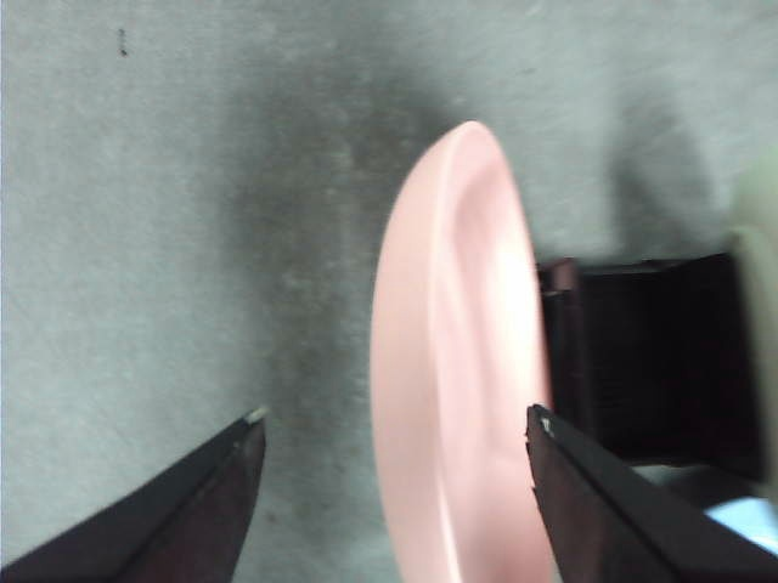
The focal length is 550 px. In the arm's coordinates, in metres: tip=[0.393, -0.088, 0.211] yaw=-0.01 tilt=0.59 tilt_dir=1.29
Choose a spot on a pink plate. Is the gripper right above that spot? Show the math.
Pink plate: at (479, 352)
Where the gripper would land: (388, 422)
Gap right in the image ≈ 0.061 m
Gap up in the image ≈ 0.030 m
Image right, in the arm's axes = (cos(yaw), sin(yaw)) = (cos(-0.01), sin(-0.01)) = (1.000, -0.010)
Image up, in the arm's axes = (-sin(yaw), cos(yaw)) = (0.010, 1.000)
Move = gap right × image right + gap up × image up = 0.061 × (1.000, -0.010) + 0.030 × (0.010, 1.000) = (0.061, 0.029) m
Goal = tip + move = (0.393, -0.088) + (0.061, 0.029) = (0.454, -0.059) m
Distance to move = √(0.061² + 0.029²) = 0.068 m
Lined up (within 0.02 m)? 0.068 ≥ 0.02, so no
